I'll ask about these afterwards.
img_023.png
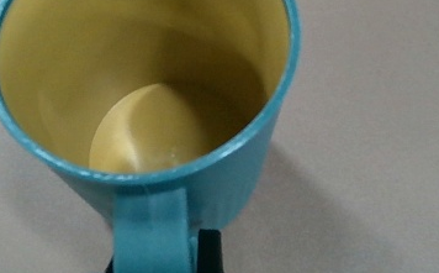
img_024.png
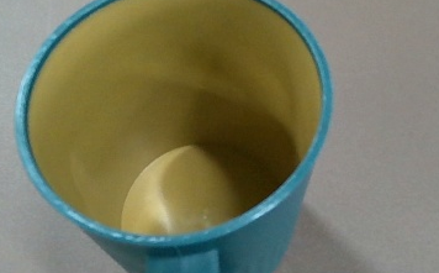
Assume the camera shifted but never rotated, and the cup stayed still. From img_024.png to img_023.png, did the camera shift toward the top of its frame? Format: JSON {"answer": "no"}
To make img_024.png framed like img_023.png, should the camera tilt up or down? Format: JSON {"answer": "down"}
